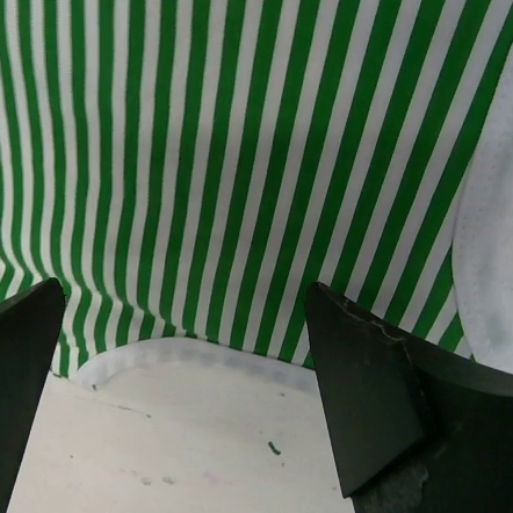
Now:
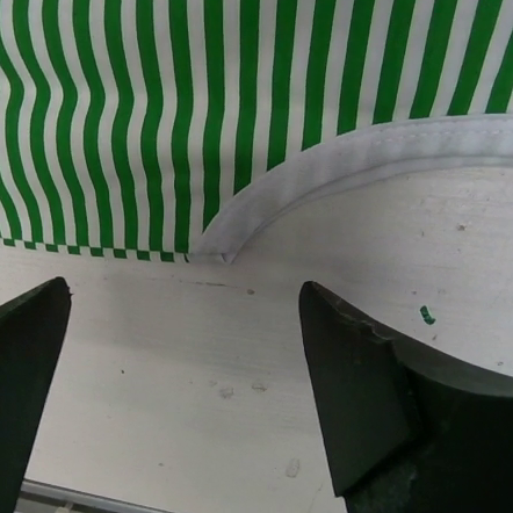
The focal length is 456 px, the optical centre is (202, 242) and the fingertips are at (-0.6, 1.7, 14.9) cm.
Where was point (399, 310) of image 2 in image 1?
[252, 443]
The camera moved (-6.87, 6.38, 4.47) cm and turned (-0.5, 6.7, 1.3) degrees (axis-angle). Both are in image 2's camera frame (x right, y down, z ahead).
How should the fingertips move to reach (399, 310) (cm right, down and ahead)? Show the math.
In image 1: (252, 443)
Lens distortion: small
With the camera's turn undone = (252, 443) rotated by (0.5, -6.7, -1.3) degrees = (203, 436)
Disparity in x = 203 - 399 = -196 px
Pixels from centre = 203 - 202 = 1 px
Depth = (focal length * move right - pixels from centre * move ahead) / disparity = (456 * (-6.87) - 1 * 4.47) / (-196) = (-3132.72 - 4.47) / (-196) = -3137.19 / (-196) = 16.0 cm
Right of the camera = (x - centre x) * depth / focal length = (399 - 202) * 16.0 / 456 = 6.9 cm
Down from the camera = (y - centre y) * depth / focal length = (310 - 242) * 16.0 / 456 = 2.4 cm
From the fingertips = (right, down, depth) - fingertips = (6.9, 2.4, 16.0) - (-0.6, 1.7, 14.9) = (7.5, 0.7, 1.1) cm
Between the fingers? no
